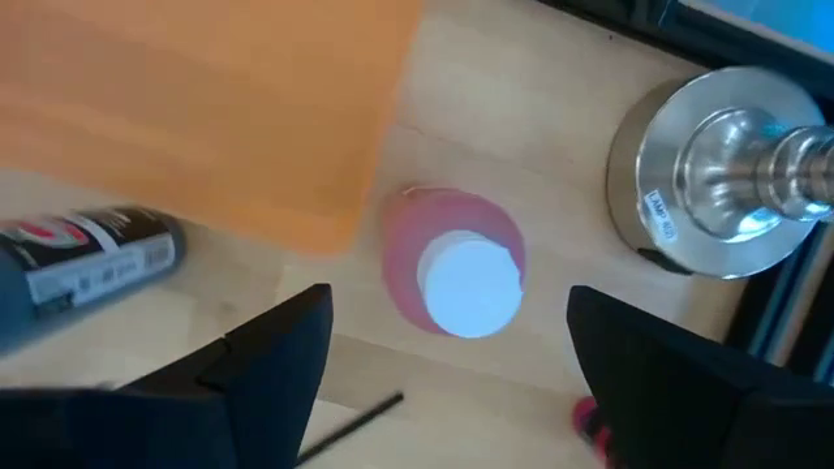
Seen from the gripper's frame, the fingertips reach the pink bottle by moving 0.0 centimeters left, 1.0 centimeters up and 0.8 centimeters forward.
